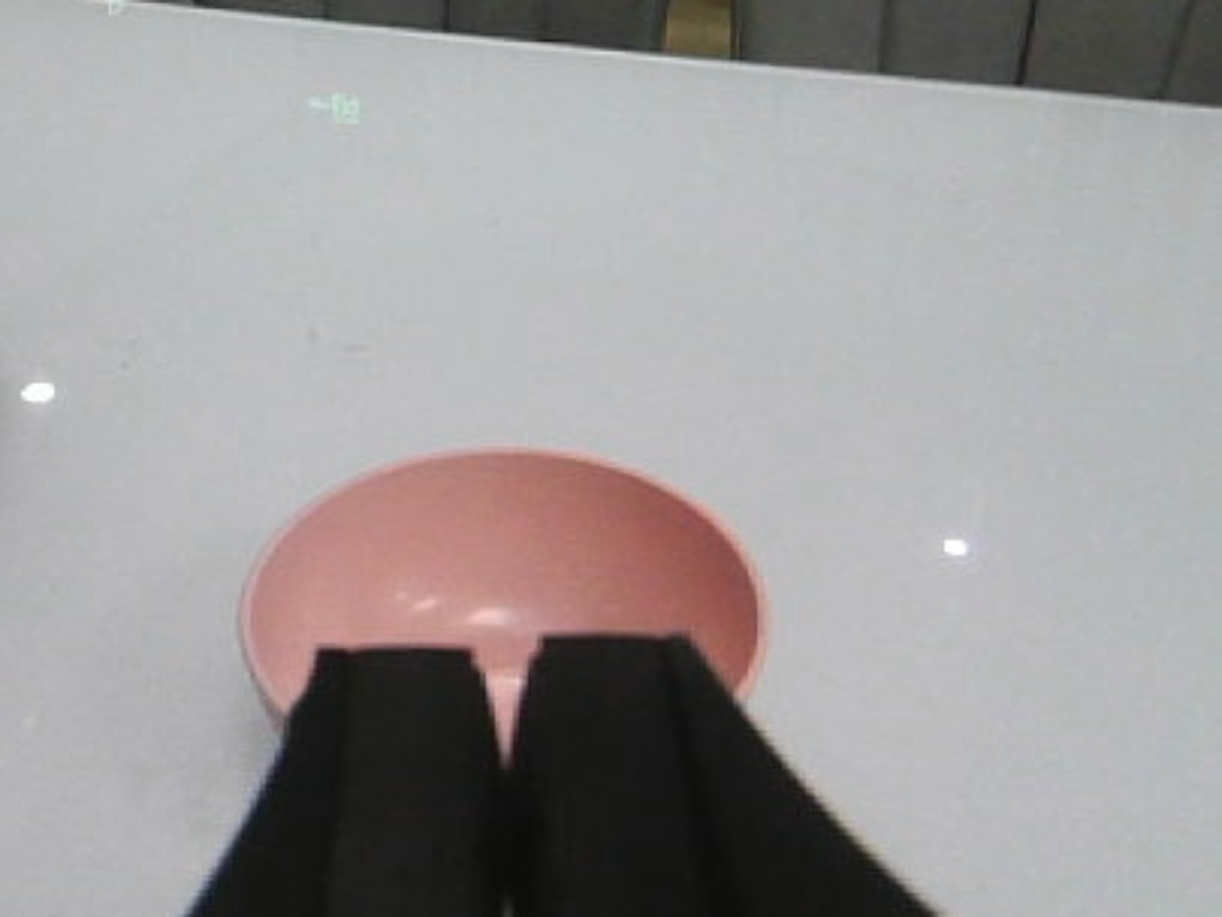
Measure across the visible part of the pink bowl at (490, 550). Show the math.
Real size ≈ 13.1 cm
Opposite edges: (245, 595), (758, 595)
Apparent size = 758 - 245 = 513 px
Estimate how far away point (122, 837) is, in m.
0.39
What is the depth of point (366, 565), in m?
0.42
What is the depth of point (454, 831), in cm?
9.4
